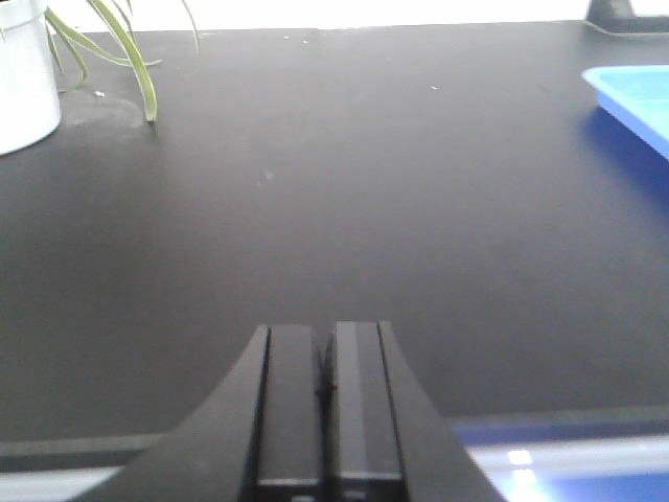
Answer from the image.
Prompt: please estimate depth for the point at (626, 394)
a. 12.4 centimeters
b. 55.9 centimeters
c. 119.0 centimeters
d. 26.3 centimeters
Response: d. 26.3 centimeters

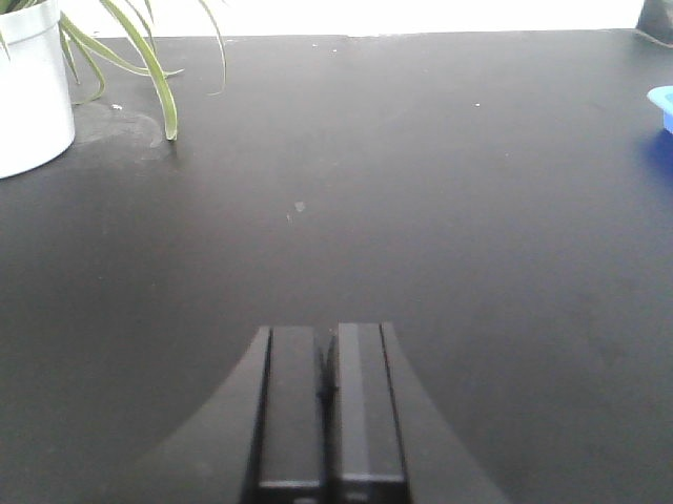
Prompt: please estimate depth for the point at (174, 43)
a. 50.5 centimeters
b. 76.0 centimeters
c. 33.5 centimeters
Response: b. 76.0 centimeters

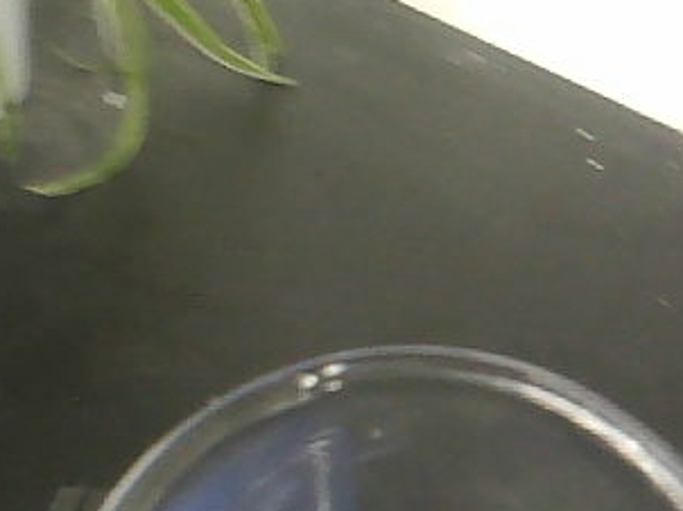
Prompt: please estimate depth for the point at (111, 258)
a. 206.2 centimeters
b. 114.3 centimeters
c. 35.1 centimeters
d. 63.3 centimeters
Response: d. 63.3 centimeters

